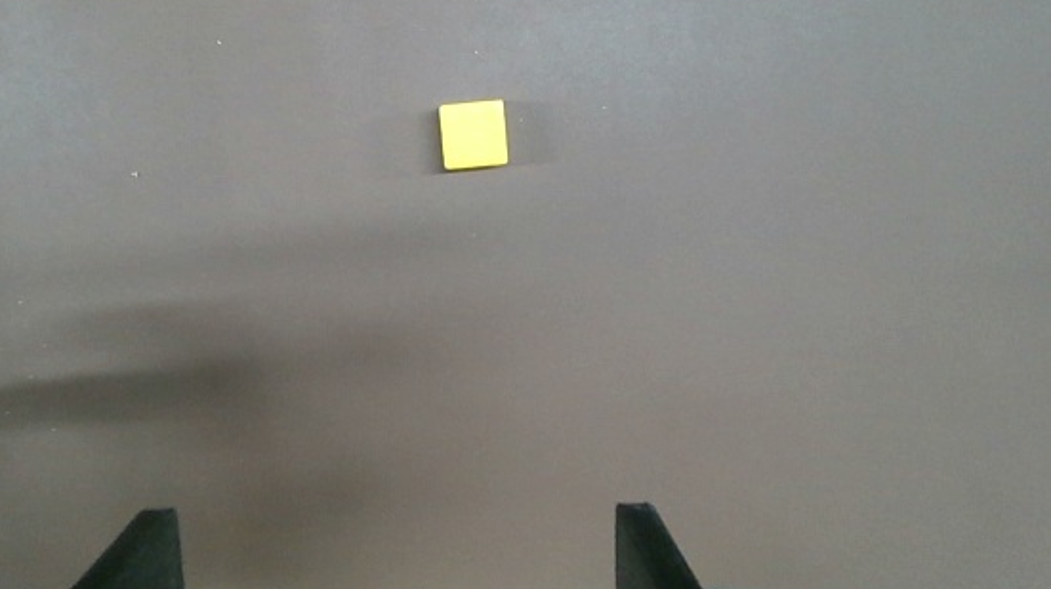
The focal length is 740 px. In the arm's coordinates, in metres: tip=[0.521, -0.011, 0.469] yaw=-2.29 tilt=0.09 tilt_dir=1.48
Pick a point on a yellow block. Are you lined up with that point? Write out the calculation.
Yellow block: at (473, 126)
Going straight down, the gripper lands at: (467, 226)
Gap right in the picture ≈ 0.008 m
Gap up in the picture ≈ 0.084 m
Picture right, in the arm's axes = (cos(yaw), sin(yaw)) = (cos(-2.29), sin(-2.29)) = (-0.659, -0.752)
Picture up, in the arm's axes = (-sin(yaw), cos(yaw)) = (0.752, -0.659)
Move = gap right × picture right + gap up × picture up = 0.008 × (-0.659, -0.752) + 0.084 × (0.752, -0.659) = (0.058, -0.061) m
New position = tip + move = (0.521, -0.011) + (0.058, -0.061) = (0.579, -0.072) m
Distance to move = √(0.058² + (-0.061)²) = 0.084 m
Lined up (within 0.02 m)? 0.084 ≥ 0.02, so no
